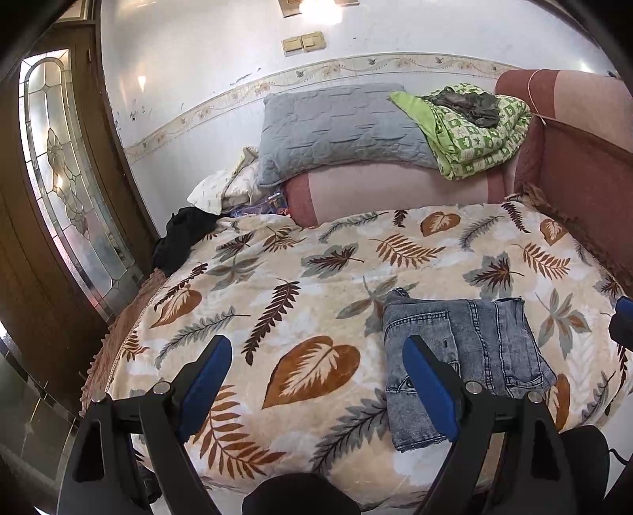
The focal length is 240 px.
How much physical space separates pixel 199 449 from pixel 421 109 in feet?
3.272

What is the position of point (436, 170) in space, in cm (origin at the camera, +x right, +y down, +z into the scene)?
(39.3, -33.3, 66.5)

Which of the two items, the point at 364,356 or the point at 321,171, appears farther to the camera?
the point at 321,171

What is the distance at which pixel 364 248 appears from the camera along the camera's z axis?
23.73 inches

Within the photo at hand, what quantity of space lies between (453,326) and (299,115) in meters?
0.805

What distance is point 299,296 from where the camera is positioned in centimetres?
50.7

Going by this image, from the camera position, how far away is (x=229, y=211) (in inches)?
33.57

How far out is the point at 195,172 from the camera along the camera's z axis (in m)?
1.048

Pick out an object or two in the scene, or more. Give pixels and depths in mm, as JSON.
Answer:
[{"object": "grey-blue denim pants", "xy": [471, 357], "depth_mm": 243}, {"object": "black garment", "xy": [182, 238], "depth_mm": 774}, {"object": "green patterned quilt", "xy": [475, 131], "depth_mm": 512}, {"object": "pink headboard cushion", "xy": [396, 194], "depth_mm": 731}, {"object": "leaf-patterned blanket", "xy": [317, 285], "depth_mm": 522}, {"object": "grey pillow", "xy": [340, 131], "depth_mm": 670}]

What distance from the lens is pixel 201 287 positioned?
58.4 centimetres

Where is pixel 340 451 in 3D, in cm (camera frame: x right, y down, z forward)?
(3.1, 22.3, 24.3)

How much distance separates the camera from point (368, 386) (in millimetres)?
307

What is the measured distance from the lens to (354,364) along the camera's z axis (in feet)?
1.130

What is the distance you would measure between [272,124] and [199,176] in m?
0.542

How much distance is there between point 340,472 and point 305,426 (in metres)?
0.081

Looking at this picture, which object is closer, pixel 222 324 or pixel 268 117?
pixel 222 324

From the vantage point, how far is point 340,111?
0.691m

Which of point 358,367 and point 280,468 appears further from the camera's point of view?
point 358,367
